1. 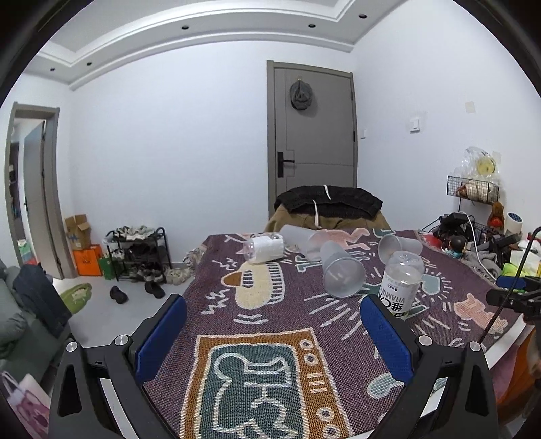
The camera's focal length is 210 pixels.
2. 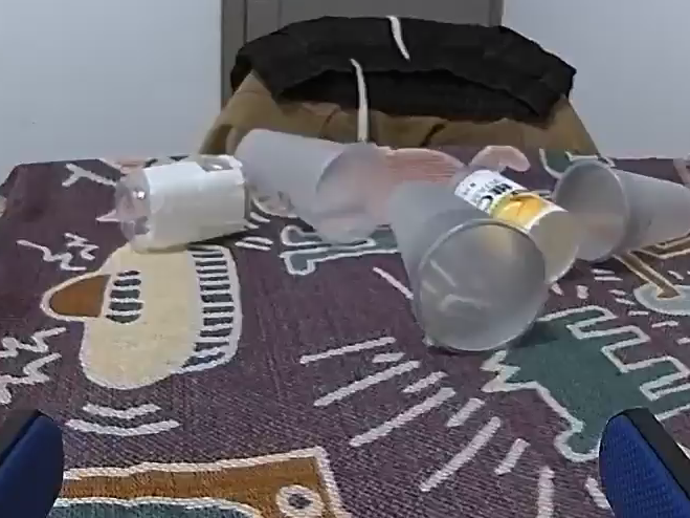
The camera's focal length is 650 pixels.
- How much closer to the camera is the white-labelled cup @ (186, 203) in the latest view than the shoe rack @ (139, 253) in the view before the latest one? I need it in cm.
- 118.0 centimeters
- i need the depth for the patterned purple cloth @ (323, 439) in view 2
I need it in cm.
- 31.4 centimeters
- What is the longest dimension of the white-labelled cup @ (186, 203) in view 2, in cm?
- 11.4 centimeters
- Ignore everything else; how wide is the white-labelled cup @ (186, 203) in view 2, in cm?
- 7.3 centimeters
